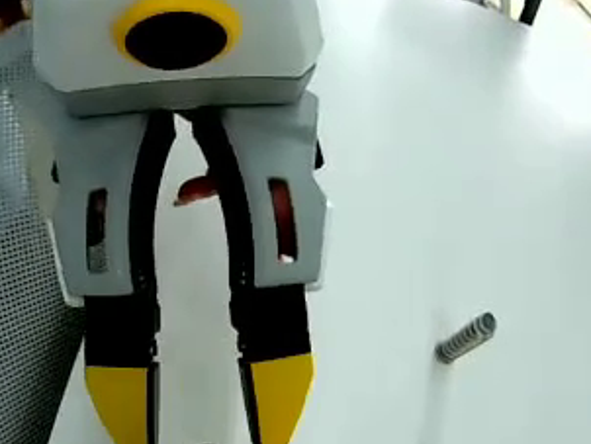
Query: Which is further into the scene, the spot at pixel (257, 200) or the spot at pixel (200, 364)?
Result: spot at pixel (200, 364)
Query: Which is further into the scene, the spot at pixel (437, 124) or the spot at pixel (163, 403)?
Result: spot at pixel (437, 124)
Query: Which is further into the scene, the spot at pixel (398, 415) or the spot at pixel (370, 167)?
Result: spot at pixel (370, 167)
